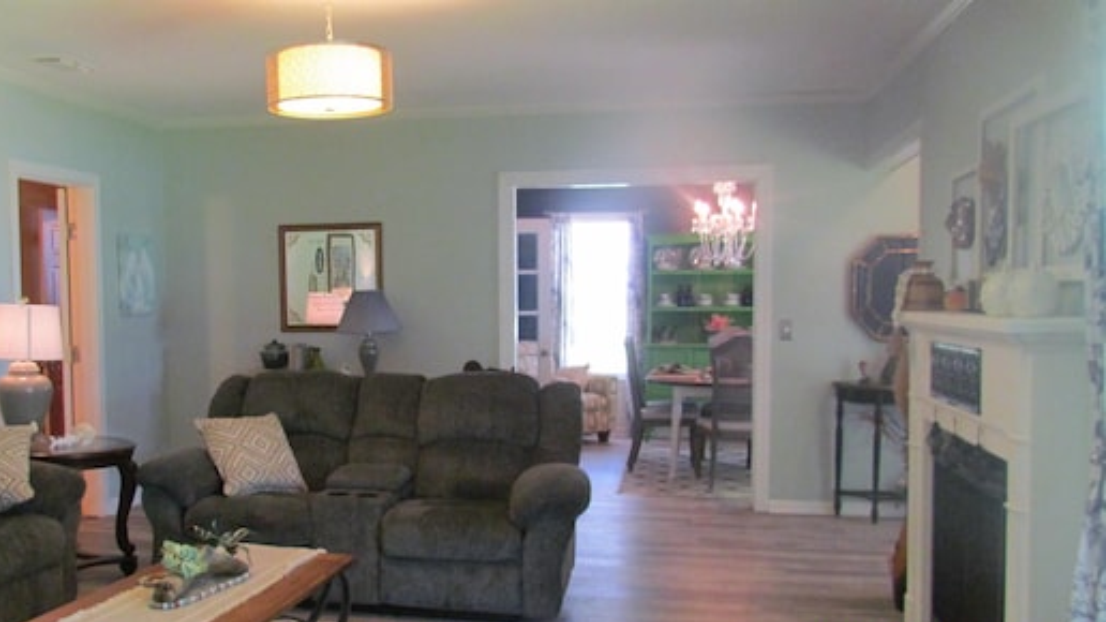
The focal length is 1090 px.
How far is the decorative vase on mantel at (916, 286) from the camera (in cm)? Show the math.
Edges: (919, 260), (919, 310)
Actual size: about 19.1 cm
Apparent size = 310 - 260 = 50 px
Depth = focal length * actual size / apparent size = 1090 * 19.1 / 50 = 416.4 cm
